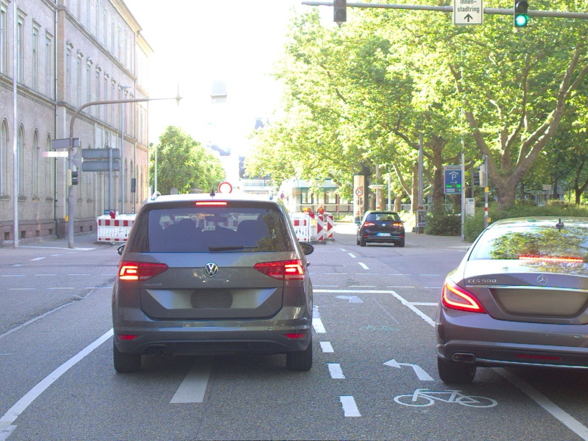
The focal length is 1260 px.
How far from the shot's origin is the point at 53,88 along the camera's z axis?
51735 millimetres

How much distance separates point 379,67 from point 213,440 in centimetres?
5680

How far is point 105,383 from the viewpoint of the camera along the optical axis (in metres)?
10.8

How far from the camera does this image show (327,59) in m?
69.9

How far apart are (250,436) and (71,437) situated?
119 cm

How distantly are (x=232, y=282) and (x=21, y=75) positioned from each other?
36.6 metres

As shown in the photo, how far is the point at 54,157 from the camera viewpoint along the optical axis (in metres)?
51.9

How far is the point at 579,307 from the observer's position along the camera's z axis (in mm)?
9359

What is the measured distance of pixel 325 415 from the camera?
912 centimetres

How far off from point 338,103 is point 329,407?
6310 cm

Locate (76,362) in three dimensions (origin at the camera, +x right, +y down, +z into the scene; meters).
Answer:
(-2.08, 1.36, 12.04)

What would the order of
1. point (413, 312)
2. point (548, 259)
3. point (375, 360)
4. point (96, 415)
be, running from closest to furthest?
point (96, 415) → point (548, 259) → point (375, 360) → point (413, 312)

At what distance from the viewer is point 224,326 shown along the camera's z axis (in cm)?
1051

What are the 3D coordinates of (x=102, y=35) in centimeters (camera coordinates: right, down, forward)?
(-967, -930, 6342)

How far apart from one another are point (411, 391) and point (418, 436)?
165 centimetres

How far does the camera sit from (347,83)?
70.2 m

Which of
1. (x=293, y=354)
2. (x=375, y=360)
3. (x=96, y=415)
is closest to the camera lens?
(x=96, y=415)

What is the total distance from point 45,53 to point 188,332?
138 ft

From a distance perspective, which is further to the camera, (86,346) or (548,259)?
(86,346)

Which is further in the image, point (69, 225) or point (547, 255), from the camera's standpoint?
point (69, 225)

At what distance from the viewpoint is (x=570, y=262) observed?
9.57m

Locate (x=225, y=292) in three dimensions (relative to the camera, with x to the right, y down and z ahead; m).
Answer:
(-0.58, 0.60, 10.51)

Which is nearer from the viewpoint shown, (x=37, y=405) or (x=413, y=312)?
(x=37, y=405)
